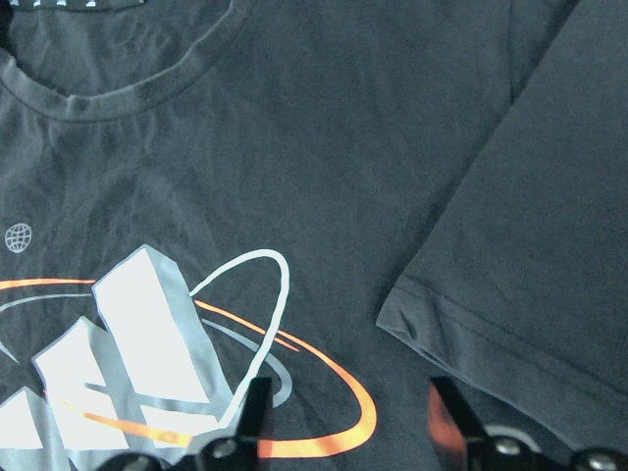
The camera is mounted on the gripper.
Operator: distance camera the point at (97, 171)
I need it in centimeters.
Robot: The point at (97, 171) sits about 25.4 cm away.
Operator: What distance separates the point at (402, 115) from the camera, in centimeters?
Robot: Estimated at 22.1 cm.
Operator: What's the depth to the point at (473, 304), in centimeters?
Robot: The camera is 19.1 cm from the point at (473, 304).
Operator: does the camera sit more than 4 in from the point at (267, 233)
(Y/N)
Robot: Y
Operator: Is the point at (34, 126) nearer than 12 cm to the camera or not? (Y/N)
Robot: N
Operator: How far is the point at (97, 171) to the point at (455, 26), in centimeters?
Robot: Roughly 20.4 cm in a straight line.
